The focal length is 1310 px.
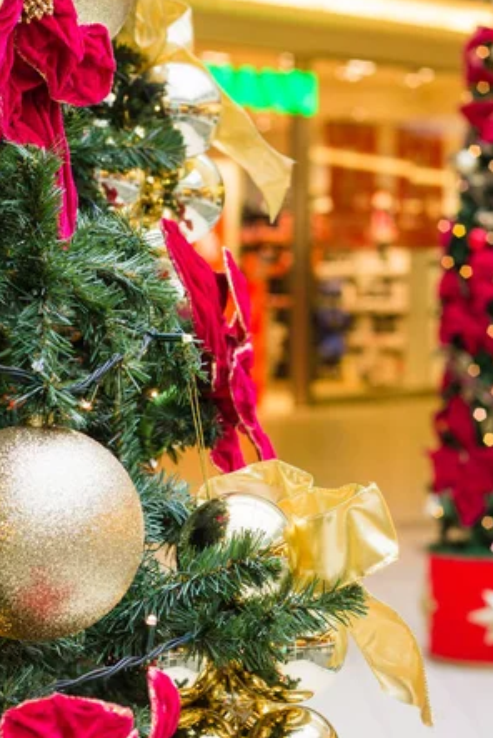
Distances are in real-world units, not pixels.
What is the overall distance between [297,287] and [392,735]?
6.45 meters

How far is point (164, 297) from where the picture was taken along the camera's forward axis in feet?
3.32

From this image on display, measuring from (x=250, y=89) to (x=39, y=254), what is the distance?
8.75m

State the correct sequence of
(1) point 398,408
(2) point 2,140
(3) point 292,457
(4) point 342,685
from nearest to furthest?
(2) point 2,140, (4) point 342,685, (3) point 292,457, (1) point 398,408

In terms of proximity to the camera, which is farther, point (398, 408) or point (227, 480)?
point (398, 408)

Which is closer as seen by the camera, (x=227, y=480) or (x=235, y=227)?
(x=227, y=480)

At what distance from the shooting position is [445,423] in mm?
4492

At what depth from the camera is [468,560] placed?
4355 millimetres

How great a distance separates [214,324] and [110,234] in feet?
0.54

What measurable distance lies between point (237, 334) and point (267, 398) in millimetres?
8756

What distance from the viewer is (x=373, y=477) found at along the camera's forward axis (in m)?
8.47

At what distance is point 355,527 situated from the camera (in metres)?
1.04

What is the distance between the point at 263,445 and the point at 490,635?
3235 mm

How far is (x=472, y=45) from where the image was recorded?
4.47 metres

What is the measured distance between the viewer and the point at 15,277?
0.96 m

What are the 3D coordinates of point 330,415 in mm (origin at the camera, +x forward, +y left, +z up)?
(10264, -658, -364)

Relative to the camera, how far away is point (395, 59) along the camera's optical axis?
9414 mm

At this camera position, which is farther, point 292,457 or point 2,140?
point 292,457

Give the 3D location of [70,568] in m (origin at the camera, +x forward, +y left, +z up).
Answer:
(0.84, 0.11, -0.13)

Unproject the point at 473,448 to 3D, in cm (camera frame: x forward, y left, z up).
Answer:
(438, -76, -27)

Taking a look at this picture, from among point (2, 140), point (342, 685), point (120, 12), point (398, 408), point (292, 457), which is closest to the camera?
point (2, 140)

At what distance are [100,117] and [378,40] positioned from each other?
8.21 meters

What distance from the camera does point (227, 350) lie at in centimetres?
121
